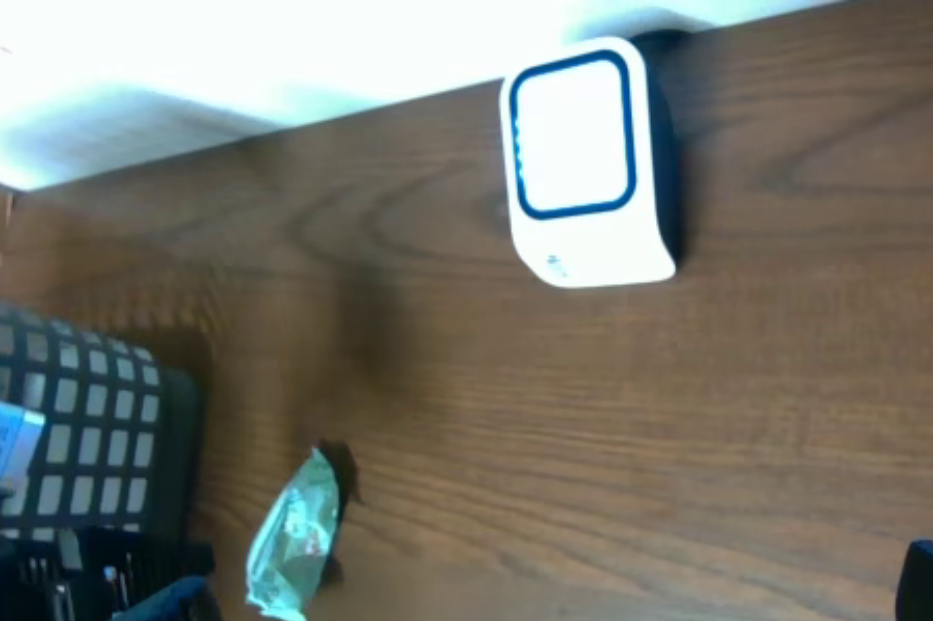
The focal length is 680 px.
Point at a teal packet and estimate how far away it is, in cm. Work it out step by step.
Position in the image: (298, 532)
Endpoints: (269, 615), (322, 455)
Size in the image = √((322 − 269)² + (615 − 455)²) = 169 px
True size ≈ 11.4 cm
Distance = focal length × true size / size in the image = 680 × 11.4 / 169 = 45.9 cm
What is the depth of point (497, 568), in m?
0.431
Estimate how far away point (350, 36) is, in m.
0.473
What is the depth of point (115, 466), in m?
0.516
